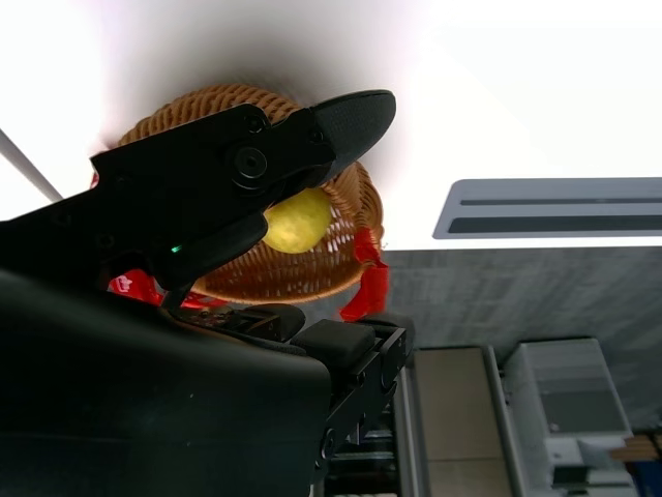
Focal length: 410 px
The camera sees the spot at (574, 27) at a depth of twenty-four centimetres.
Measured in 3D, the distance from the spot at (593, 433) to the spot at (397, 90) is two hundred fifty centimetres.
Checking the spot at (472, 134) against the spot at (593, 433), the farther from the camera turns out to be the spot at (593, 433).
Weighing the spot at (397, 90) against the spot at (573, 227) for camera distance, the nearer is the spot at (397, 90).
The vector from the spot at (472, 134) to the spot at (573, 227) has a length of twenty centimetres.
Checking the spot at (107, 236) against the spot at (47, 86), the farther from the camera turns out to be the spot at (47, 86).
